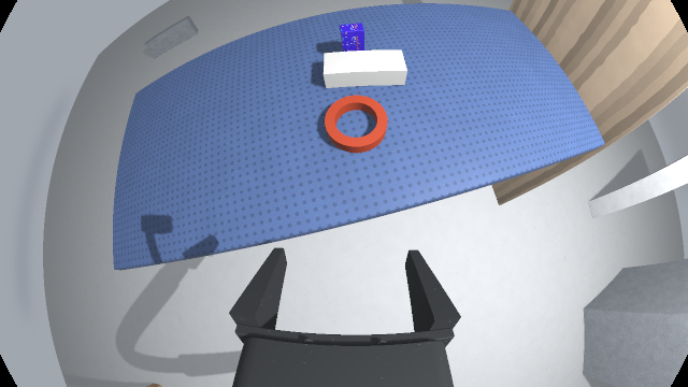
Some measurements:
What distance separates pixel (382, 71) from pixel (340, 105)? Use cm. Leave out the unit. 11.0
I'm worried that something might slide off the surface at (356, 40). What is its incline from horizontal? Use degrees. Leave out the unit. 90
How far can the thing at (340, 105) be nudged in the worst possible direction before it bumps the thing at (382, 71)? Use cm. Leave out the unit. 4.4
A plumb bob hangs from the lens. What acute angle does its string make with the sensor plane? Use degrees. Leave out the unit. 73
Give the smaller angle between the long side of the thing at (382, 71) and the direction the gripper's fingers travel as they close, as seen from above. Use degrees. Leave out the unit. 3
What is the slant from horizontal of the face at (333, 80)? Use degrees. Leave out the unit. 90
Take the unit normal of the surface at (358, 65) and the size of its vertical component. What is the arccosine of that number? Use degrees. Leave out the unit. 0
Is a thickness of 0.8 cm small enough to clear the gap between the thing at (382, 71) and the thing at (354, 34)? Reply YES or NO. YES
